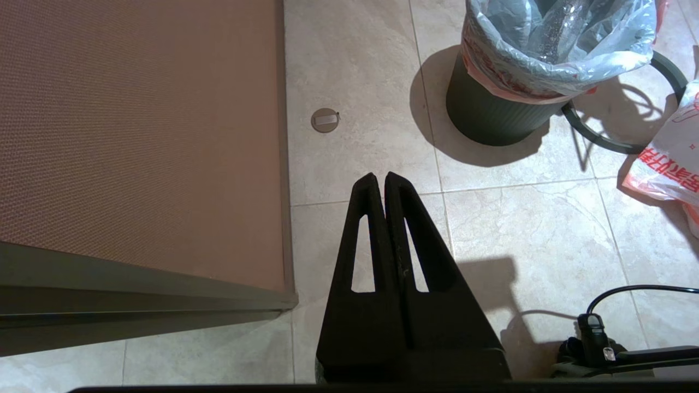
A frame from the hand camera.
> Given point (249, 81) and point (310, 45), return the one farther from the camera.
point (310, 45)
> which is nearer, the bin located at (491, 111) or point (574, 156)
the bin located at (491, 111)
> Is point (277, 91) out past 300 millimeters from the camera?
yes
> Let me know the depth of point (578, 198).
697 millimeters
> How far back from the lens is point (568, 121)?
757 millimeters
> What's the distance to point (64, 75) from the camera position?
164 millimeters
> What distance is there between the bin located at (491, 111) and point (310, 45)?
461 millimeters
